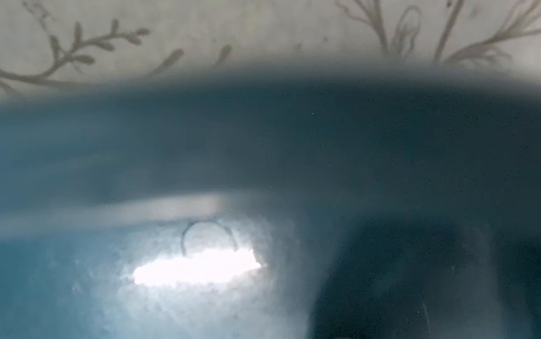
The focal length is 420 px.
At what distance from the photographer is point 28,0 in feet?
0.292

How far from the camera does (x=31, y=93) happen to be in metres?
0.097

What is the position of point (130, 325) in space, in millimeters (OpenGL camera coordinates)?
(-32, -35, -111)

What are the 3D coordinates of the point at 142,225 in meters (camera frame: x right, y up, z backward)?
(-0.027, -0.011, -0.100)

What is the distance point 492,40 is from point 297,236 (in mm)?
55

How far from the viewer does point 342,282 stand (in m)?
0.095

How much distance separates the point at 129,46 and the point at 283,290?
0.059 m

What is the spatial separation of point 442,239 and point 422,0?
4.7 centimetres

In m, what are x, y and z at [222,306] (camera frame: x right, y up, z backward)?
(-0.010, -0.029, -0.104)

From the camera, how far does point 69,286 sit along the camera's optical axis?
110mm

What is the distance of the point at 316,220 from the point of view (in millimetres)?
91

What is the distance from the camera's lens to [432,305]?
0.092 meters

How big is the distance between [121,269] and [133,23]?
5.2cm

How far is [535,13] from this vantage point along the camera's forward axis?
6.8 cm

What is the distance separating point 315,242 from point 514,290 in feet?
0.149

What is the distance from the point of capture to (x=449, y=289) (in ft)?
0.295

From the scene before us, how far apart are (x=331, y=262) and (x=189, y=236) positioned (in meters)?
0.032

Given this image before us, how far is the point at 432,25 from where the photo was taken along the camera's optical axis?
73mm
